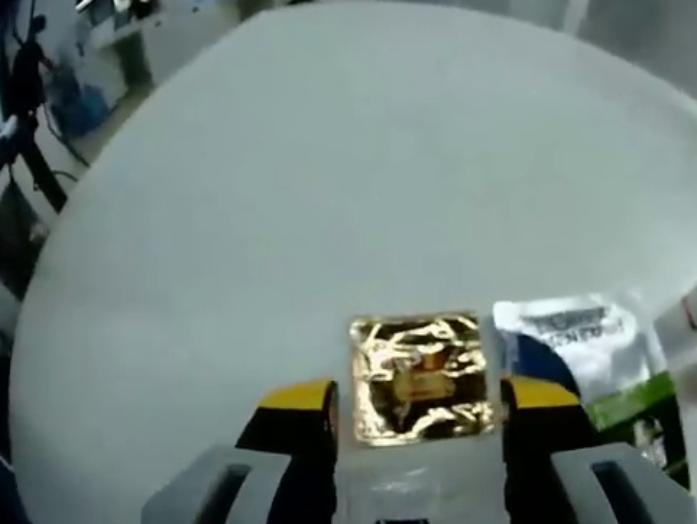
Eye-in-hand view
The camera sees the spot at 638,248 at a depth of 158 mm.
In this image, the depth of the square gold foil sachet near 417,377 is roughly 134 mm.
The spot at 457,264 appears at a camera distance of 167 mm.
In this photo, of the spot at 457,133 and the spot at 379,385, the more distant one is the spot at 457,133.
